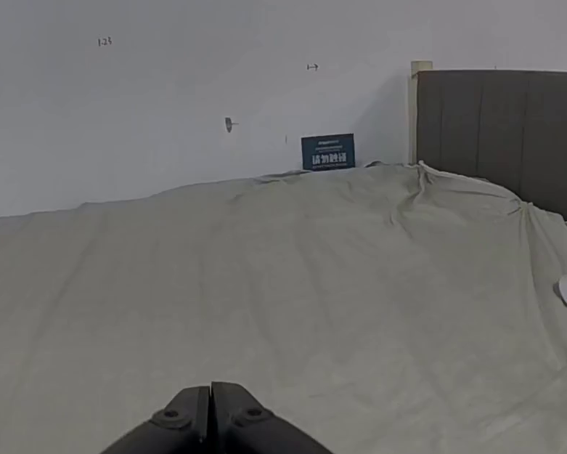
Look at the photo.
Between the spot at (x=46, y=285) and the spot at (x=172, y=217), which is further from where the shot was taken? -> spot at (x=172, y=217)
How far does the camera sit from the spot at (x=520, y=239), in centimeters? -> 66
How far into the scene is the spot at (x=454, y=328), counting from the camera, in centimeters? -> 47
The spot at (x=520, y=239) from the spot at (x=467, y=277), distance, in centimeters? -> 17
How far from the camera would you say the spot at (x=467, y=277) is, in centimeters? -> 58
Find the distance between the spot at (x=221, y=118) and the spot at (x=46, y=285). Use centimeters. -> 74
